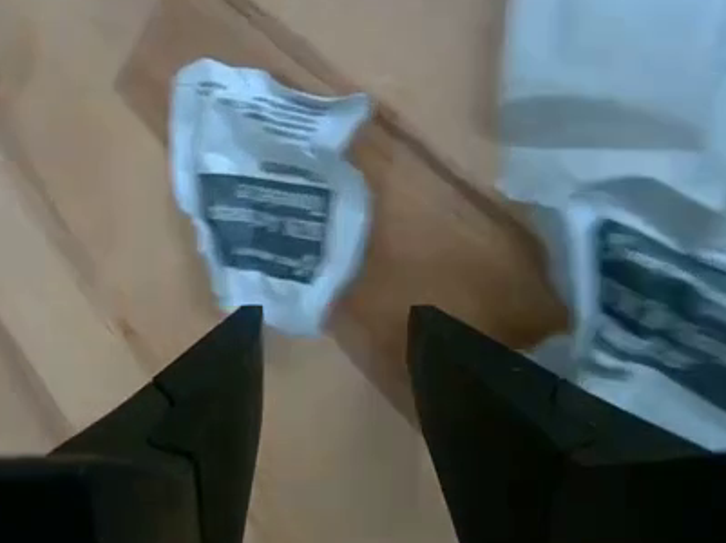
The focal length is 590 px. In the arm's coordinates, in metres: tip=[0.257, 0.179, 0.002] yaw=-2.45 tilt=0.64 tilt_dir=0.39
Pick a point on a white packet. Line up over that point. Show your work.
White packet: pixel (270, 192)
Going straight down, the gripper lands at: (362, 321)
Gap right in the picture ≈ -0.021 m
Gap up in the picture ≈ 0.024 m
Picture right, in the arm's axes = (cos(yaw), sin(yaw)) = (cos(-2.45), sin(-2.45)) = (-0.770, -0.638)
Picture up, in the arm's axes = (-sin(yaw), cos(yaw)) = (0.638, -0.770)
Move = gap right · picture right + gap up · picture up = -0.021 · (-0.770, -0.638) + 0.024 · (0.638, -0.770) = (0.031, -0.005) m
New position = tip + move = (0.257, 0.179) + (0.031, -0.005) = (0.288, 0.174) m
Distance to move = √(0.031² + (-0.005)²) = 0.031 m
Lined up to begin with (within 0.02 m)? 0.031 ≥ 0.02, so no
